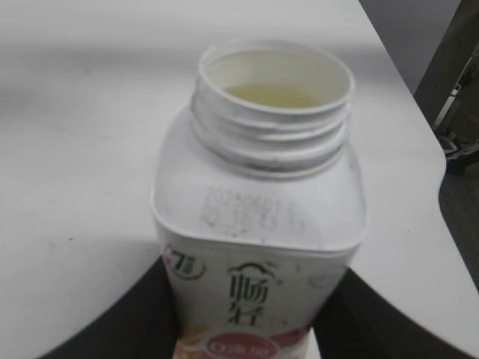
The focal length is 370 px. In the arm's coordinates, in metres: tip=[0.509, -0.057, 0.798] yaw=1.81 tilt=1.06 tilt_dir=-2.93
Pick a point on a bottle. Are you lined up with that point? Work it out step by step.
Bottle: pixel (262, 224)
Spot straight below the gripper: (240, 322)
Gap right in the image: about 0.000 m
Gap up in the image: about -0.009 m (measured parallel to the ground, though from here the point appears above the landing spot)
Image right, in the arm's axes = (cos(yaw), sin(yaw)) = (cos(1.81), sin(1.81)) = (-0.237, 0.972)
Image up, in the arm's axes = (-sin(yaw), cos(yaw)) = (-0.972, -0.237)
Move = gap right * image right + gap up * image up = 0.000 * (-0.237, 0.972) + (-0.009) * (-0.972, -0.237) = (0.009, 0.002) m
New position = tip + move = (0.509, -0.057) + (0.009, 0.002) = (0.518, -0.055) m
Distance to move = sqrt(0.009^2 + 0.002^2) = 0.009 m
Lined up (within 0.02 m)? 0.009 < 0.02, so yes
